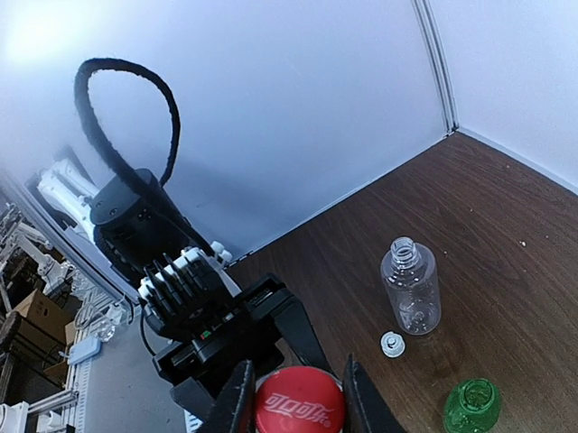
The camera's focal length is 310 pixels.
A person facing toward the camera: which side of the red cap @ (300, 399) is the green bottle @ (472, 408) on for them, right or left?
left
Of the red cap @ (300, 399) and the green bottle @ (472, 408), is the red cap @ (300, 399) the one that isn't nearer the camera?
no
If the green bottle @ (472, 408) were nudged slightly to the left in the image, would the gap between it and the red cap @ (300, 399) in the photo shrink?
yes
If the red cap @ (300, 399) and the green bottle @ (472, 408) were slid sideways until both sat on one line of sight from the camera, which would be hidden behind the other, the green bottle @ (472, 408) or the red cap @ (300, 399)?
the green bottle
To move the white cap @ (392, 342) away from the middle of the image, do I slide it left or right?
right
